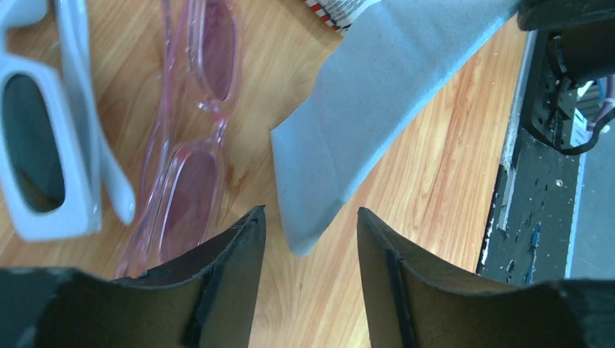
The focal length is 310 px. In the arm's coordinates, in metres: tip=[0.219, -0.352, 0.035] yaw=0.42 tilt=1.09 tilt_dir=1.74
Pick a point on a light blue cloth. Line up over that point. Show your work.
Light blue cloth: at (410, 41)
Where the gripper would land: (310, 213)
Offset right in the picture ≈ 0.003 m
Offset up in the picture ≈ 0.054 m
Picture right, in the arm's axes = (cos(yaw), sin(yaw)) = (cos(0.42), sin(0.42)) = (0.913, 0.408)
Picture up, in the arm's axes = (-sin(yaw), cos(yaw)) = (-0.408, 0.913)
Move = offset right × picture right + offset up × picture up = 0.003 × (0.913, 0.408) + 0.054 × (-0.408, 0.913) = (-0.019, 0.051) m
Target = tip + move = (0.219, -0.352) + (-0.019, 0.051) = (0.200, -0.301) m
Distance to move = √((-0.019)² + 0.051²) = 0.054 m
Lined up before the move (within 0.02 m)? 0.054 ≥ 0.02, so no
